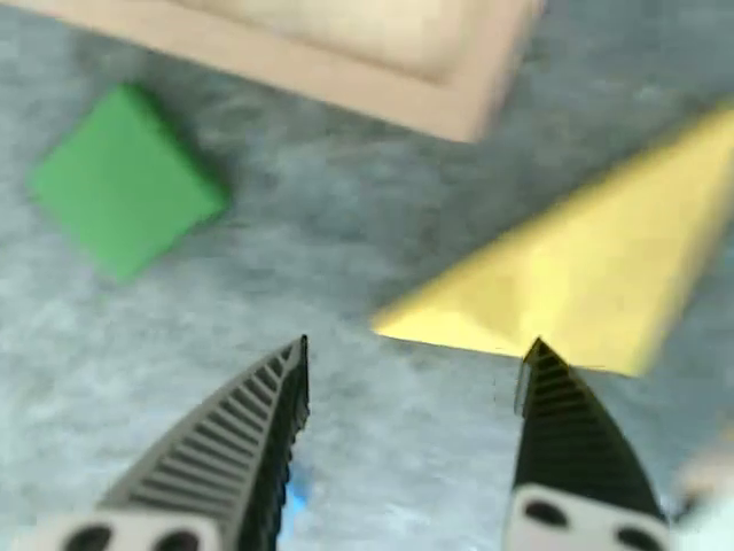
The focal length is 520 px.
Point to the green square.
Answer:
(124, 185)

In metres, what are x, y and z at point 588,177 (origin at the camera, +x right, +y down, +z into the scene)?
(0.064, -0.026, 0.143)

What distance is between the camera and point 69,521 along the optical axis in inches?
2.89

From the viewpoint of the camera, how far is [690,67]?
13.1cm

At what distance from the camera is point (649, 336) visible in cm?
14.9

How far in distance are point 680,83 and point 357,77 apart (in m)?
0.083

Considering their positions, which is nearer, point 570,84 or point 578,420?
point 578,420

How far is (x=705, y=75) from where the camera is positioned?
131mm

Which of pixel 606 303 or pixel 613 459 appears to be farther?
pixel 606 303

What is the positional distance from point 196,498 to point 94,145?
0.096m

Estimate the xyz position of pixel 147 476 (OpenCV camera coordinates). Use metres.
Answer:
(-0.033, 0.033, 0.084)

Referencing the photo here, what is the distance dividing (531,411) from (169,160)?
10.5 centimetres

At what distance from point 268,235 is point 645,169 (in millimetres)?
100

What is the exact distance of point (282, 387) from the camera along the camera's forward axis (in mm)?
108

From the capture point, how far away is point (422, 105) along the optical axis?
4.78 inches

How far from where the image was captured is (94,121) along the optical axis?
0.131 m

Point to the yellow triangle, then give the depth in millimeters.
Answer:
(585, 277), 139 millimeters

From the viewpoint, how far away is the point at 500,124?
13.7 centimetres

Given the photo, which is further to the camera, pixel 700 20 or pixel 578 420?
pixel 700 20
